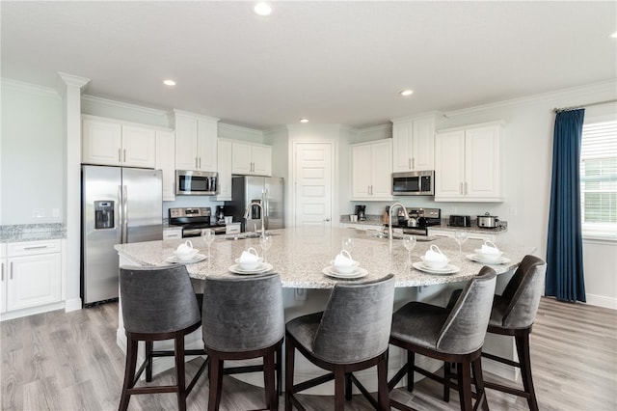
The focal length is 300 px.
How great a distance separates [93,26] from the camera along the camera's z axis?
2.37 meters

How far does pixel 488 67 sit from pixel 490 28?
0.80 metres

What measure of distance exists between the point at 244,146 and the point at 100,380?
4.01m

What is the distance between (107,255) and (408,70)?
4.03 meters

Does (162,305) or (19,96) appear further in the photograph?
(19,96)

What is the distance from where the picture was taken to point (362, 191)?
5.59 metres

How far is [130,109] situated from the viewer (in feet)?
14.3

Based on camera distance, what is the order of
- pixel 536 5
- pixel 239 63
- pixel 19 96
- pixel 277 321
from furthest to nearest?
pixel 19 96
pixel 239 63
pixel 536 5
pixel 277 321

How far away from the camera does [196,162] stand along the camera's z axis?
477 cm

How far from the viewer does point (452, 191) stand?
4.46m

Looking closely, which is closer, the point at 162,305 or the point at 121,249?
the point at 162,305

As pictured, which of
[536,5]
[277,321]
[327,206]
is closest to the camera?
[277,321]

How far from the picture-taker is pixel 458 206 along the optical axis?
4711mm

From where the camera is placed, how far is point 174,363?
2350mm

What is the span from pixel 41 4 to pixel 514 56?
385 cm

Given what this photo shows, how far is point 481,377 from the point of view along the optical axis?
1.61 metres

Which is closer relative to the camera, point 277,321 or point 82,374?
point 277,321

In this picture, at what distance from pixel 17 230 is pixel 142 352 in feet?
8.83

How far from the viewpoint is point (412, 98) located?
4.03 meters

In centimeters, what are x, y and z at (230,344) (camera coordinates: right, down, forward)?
(-36, 65, 141)

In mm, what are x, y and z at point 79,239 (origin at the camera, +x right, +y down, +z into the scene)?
(-2659, 397, 3510)

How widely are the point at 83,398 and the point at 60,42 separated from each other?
2802 mm

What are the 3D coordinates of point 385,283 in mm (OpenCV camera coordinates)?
(338, 342, 1332)
